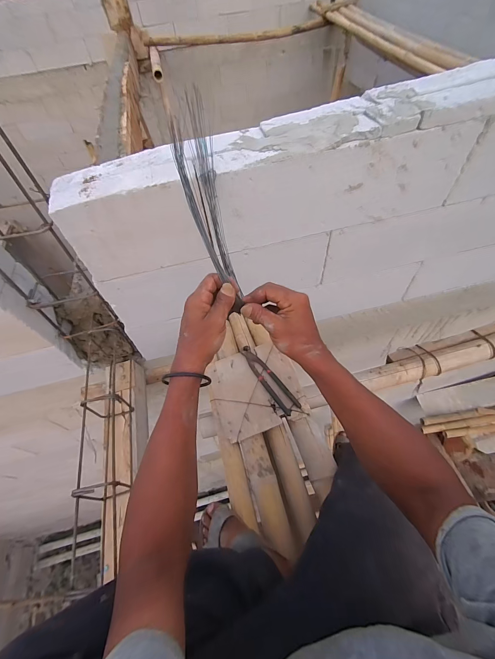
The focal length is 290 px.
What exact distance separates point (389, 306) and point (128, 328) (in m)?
0.96

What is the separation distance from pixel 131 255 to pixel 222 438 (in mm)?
487

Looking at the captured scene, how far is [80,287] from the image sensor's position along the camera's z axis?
95.0 centimetres

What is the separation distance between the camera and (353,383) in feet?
1.18

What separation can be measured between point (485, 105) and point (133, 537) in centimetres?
92.1

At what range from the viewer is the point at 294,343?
0.35 metres

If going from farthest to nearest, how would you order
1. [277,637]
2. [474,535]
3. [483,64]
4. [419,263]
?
[419,263] → [483,64] → [277,637] → [474,535]

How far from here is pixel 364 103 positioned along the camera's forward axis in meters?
0.61

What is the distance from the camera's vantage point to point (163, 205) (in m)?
0.58

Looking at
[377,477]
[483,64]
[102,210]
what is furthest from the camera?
[483,64]

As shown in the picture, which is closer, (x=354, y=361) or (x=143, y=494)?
(x=143, y=494)

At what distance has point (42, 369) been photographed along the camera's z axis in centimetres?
94.8

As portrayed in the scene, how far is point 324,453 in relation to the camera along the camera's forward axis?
26.27 inches

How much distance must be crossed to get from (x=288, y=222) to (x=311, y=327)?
1.364 ft

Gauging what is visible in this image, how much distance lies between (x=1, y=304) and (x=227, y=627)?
2.612ft

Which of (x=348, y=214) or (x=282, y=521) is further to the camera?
(x=348, y=214)

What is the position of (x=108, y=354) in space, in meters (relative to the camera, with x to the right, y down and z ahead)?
(-0.489, 0.089, 1.006)

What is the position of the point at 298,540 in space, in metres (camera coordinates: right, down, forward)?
(0.104, 0.435, 0.588)

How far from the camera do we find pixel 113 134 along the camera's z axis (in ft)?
5.04

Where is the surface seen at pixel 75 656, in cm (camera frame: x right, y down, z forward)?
(-15.9, 30.4, 26.6)

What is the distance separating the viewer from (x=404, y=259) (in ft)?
2.94

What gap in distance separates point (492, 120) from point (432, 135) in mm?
130

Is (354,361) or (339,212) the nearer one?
(339,212)
